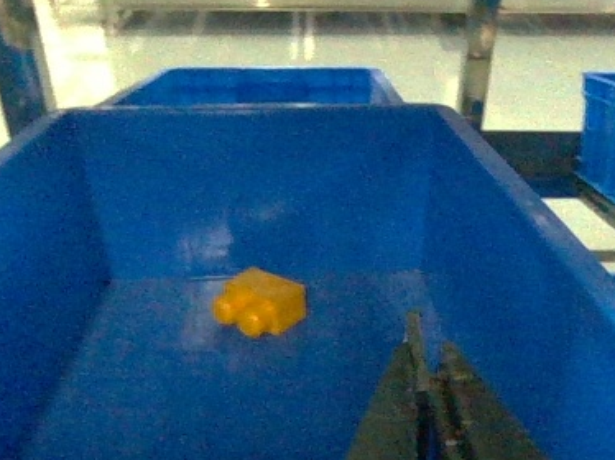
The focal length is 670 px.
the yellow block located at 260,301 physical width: 72 millimeters
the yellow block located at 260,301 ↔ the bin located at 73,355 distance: 154 millimeters
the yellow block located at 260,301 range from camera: 558 millimeters
